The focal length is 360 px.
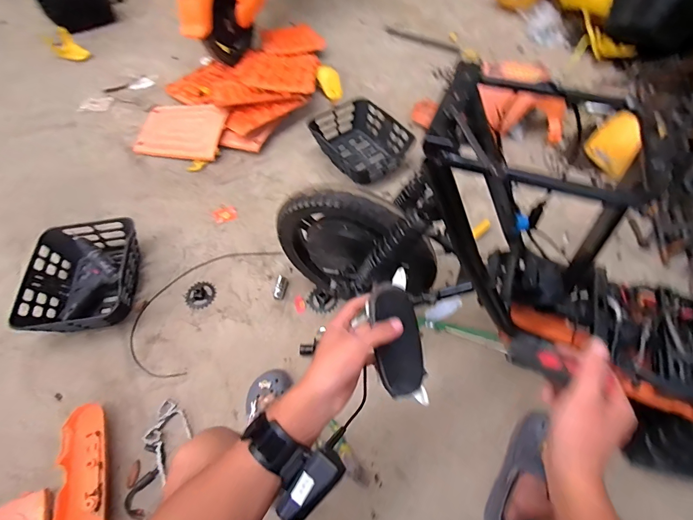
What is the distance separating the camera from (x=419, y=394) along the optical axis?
41.8 cm

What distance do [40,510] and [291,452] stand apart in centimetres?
79.5

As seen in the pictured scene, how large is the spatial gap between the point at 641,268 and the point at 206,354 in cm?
125.1

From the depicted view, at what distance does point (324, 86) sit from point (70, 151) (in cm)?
102.4

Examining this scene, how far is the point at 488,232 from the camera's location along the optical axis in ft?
3.652

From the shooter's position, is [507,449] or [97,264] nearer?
[507,449]

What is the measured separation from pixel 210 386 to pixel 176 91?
1289mm

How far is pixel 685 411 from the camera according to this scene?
63.3 cm

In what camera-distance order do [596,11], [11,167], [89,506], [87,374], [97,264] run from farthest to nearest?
[596,11], [11,167], [97,264], [87,374], [89,506]

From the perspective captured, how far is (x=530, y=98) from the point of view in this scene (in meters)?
1.235

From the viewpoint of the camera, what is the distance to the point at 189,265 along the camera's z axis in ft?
3.585

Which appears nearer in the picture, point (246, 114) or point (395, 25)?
point (246, 114)

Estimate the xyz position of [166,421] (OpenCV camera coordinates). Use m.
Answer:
(-0.430, 0.386, 0.853)

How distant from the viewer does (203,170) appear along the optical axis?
131.7 cm

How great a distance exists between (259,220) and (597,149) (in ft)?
3.905

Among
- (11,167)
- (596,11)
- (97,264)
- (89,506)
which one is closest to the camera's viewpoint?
(89,506)

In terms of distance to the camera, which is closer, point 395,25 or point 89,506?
point 89,506

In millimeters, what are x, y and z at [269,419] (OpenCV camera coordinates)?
(-78, 161, 360)

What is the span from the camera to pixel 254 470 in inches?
13.43

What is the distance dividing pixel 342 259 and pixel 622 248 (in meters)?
0.862

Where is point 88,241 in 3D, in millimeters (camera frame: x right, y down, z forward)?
(-772, -54, 1069)

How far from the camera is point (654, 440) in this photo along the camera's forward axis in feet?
2.344

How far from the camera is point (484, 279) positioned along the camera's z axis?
55.8 centimetres
